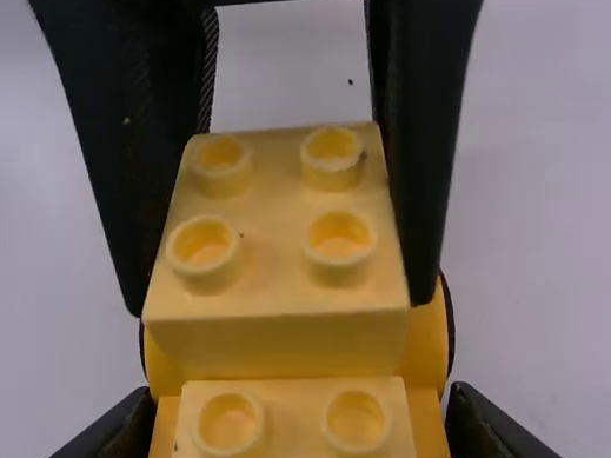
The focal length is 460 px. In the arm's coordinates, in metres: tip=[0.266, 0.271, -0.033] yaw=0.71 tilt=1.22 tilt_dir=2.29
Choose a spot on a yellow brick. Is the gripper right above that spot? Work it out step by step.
Yellow brick: pixel (278, 216)
Spot straight below the gripper: (305, 412)
Offset right in the picture ≈ -0.001 m
Offset up in the picture ≈ 0.008 m
Picture right, in the arm's axes = (cos(yaw), sin(yaw)) = (cos(0.71), sin(0.71)) = (0.758, 0.652)
Picture up, in the arm's axes = (-sin(yaw), cos(yaw)) = (-0.652, 0.758)
Move = offset right × picture right + offset up × picture up = -0.001 × (0.758, 0.652) + 0.008 × (-0.652, 0.758) = (-0.006, 0.005) m
New position = tip + move = (0.266, 0.271) + (-0.006, 0.005) = (0.260, 0.276) m
Length of the move = √((-0.006)² + 0.005²) = 0.008 m
Lined up (within 0.02 m)? 0.008 < 0.02, so yes
